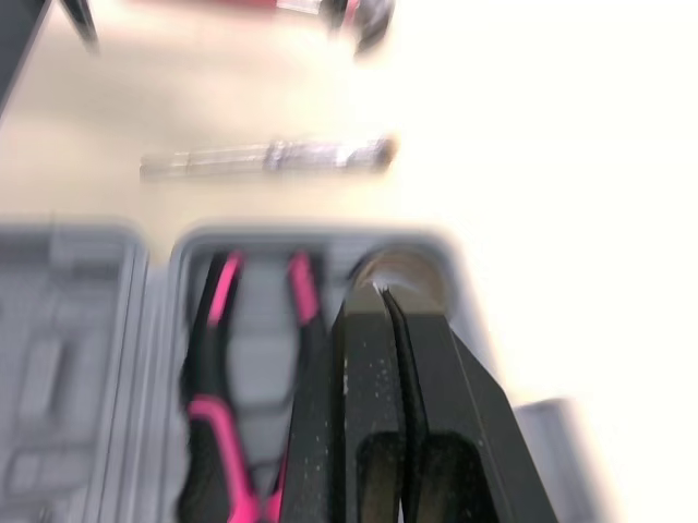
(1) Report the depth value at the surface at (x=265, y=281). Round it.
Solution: 7 inches
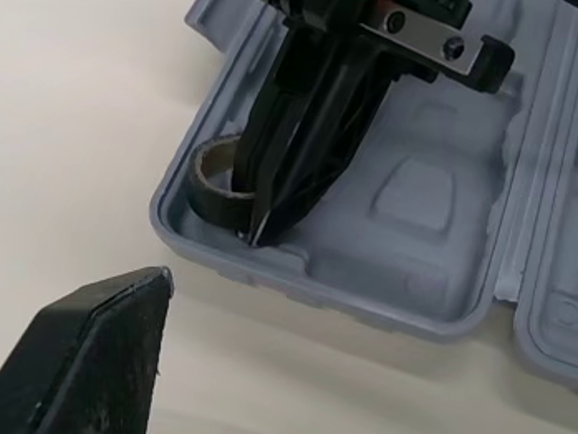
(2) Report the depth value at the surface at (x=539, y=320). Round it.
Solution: 8 inches
